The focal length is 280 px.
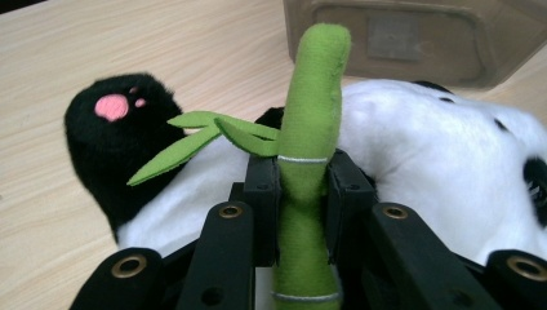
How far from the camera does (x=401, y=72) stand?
0.851 feet

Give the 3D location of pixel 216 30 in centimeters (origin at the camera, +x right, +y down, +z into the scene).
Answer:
(-6.7, -14.4, 32.3)

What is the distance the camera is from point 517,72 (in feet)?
0.864

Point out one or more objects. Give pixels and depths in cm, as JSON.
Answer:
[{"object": "green felt bamboo stalk", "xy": [312, 110], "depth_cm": 8.6}]

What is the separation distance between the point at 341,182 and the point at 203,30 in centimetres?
30.6

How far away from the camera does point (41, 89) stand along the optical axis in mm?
290

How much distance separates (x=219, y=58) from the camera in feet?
0.979

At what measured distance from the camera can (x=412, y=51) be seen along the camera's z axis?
235mm

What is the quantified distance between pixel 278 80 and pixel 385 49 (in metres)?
0.100

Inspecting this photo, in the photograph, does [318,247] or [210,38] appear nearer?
[318,247]

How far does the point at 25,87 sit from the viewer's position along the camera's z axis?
29.3cm

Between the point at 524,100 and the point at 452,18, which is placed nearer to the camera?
the point at 452,18

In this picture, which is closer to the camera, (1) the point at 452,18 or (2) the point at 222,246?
(2) the point at 222,246

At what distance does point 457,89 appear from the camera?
25.8cm

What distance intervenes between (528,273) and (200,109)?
249mm

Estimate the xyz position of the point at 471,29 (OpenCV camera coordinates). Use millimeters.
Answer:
(147, -94, 207)

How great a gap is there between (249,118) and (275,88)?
43 mm

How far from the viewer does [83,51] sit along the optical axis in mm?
319
